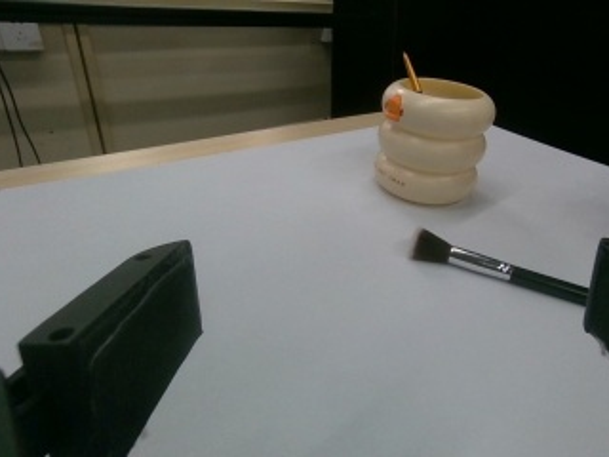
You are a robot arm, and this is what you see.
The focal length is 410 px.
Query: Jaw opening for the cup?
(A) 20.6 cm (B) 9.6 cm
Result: B
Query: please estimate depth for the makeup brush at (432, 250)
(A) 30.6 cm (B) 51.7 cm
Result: A
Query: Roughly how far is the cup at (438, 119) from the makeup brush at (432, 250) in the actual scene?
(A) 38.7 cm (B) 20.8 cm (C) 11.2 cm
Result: C
